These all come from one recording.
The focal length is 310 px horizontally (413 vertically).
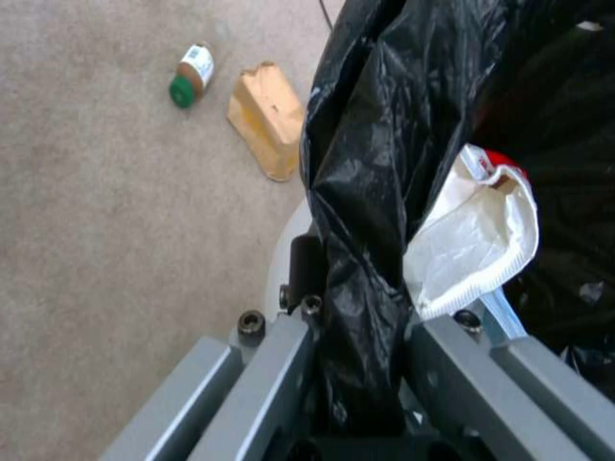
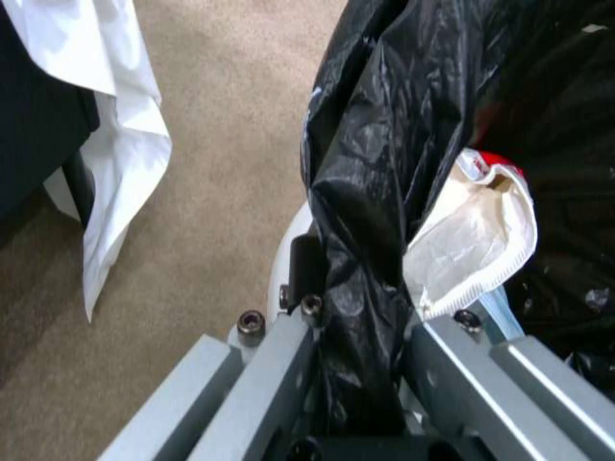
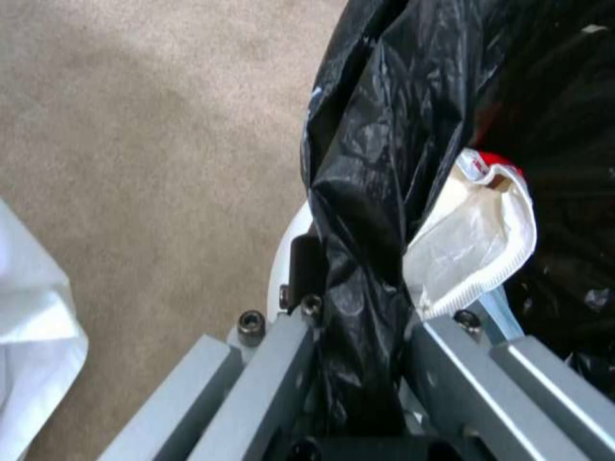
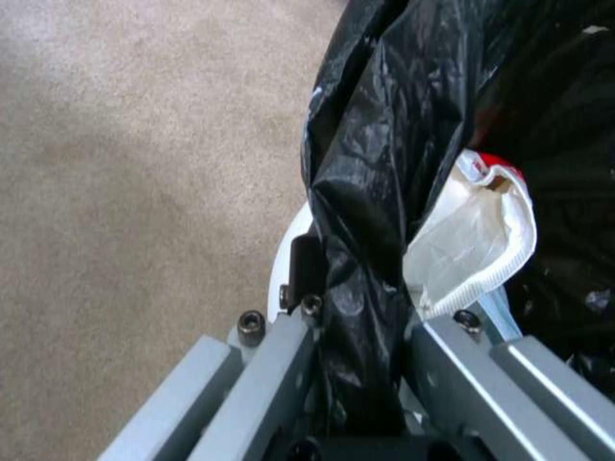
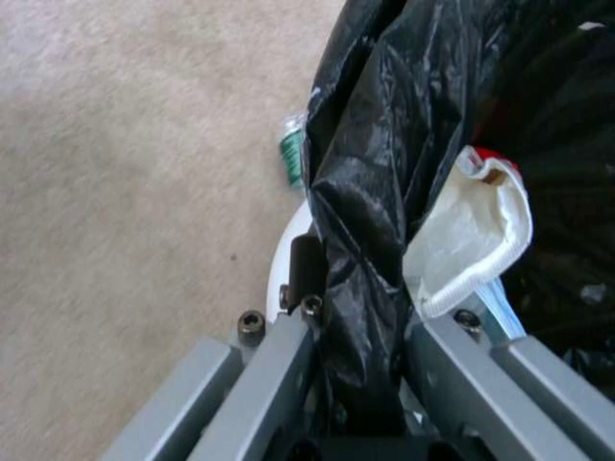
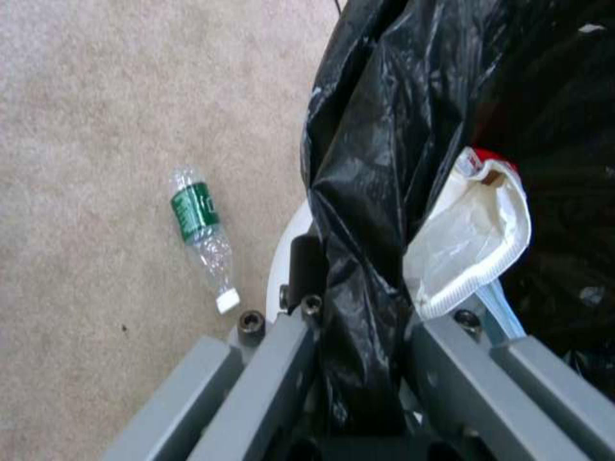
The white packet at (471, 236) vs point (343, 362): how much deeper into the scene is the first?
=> approx. 0.074 m
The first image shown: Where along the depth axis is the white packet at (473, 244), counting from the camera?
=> approx. 0.170 m
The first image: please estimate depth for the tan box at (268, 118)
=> approx. 0.553 m
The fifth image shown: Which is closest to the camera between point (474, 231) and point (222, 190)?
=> point (474, 231)
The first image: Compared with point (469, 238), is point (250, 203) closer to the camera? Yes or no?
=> no
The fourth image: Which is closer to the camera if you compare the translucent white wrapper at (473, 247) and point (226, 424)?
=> point (226, 424)
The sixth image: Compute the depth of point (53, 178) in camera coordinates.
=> approx. 0.428 m
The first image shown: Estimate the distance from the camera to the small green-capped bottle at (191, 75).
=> approx. 0.533 m
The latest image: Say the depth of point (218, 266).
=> approx. 0.454 m
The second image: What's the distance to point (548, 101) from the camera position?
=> approx. 0.169 m
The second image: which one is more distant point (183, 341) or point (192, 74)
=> point (192, 74)
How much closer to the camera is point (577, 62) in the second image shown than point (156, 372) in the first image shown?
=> 0.266 m
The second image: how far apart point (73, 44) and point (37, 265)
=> approx. 0.328 m
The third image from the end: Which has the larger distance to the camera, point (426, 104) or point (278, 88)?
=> point (278, 88)
